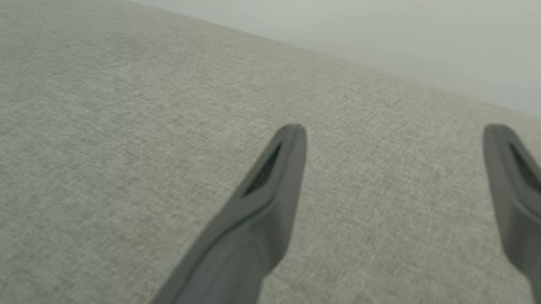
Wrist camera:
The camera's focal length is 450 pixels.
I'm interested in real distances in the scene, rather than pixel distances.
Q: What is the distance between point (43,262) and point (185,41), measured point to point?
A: Estimated: 20.8 cm.
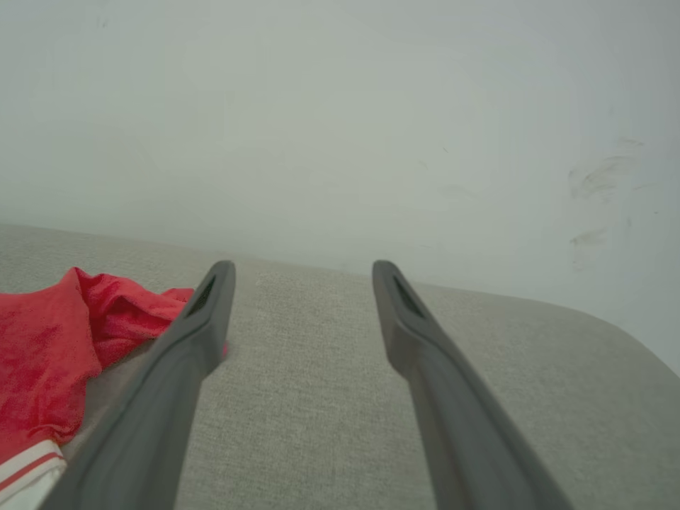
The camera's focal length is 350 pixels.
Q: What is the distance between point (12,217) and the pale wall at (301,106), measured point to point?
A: Estimated: 62.2 cm.
